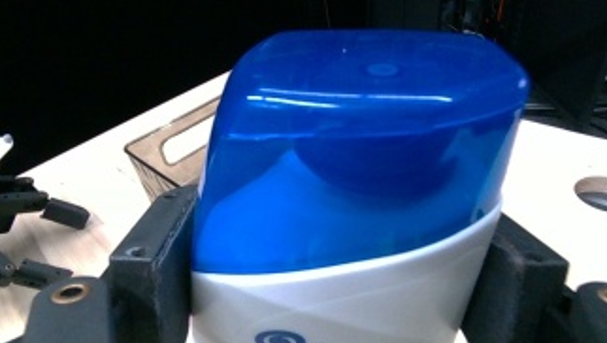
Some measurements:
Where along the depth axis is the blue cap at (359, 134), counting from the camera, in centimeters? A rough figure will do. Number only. 6
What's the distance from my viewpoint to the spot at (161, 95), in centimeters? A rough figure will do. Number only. 102
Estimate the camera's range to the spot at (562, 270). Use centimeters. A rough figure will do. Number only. 7
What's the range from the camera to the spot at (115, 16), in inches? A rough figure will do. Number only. 34
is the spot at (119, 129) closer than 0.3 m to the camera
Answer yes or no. No.
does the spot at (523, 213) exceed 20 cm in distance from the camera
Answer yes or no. Yes.
